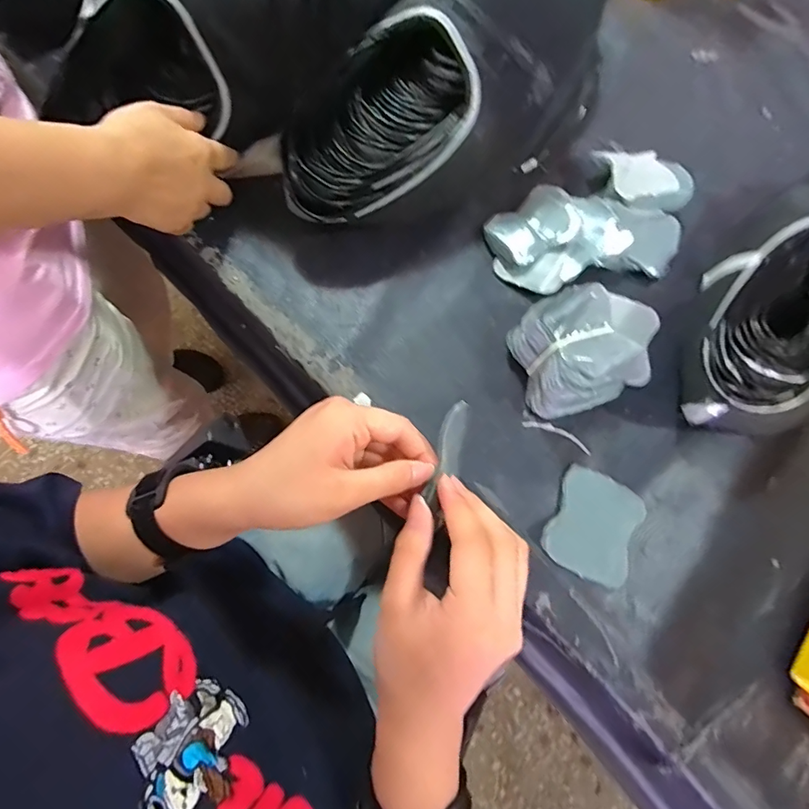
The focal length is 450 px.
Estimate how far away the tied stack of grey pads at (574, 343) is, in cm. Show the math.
Endpoints: (514, 361), (657, 314)
Physical span ~ 11.7 cm
Span in the image = sqrt((657 - 514)**2 + (361 - 314)**2) = 151 px
Depth = focal length * physical span / span in the image = 450 * 11.7 / 151 = 34.9 cm
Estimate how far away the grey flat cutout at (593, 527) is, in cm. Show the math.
Endpoints: (613, 479), (576, 575)
Physical span ~ 8.0 cm
Span in the image = sqrt((613 - 576)**2 + (575 - 479)**2) = 103 px
Depth = focal length * physical span / span in the image = 450 * 8.0 / 103 = 35.0 cm
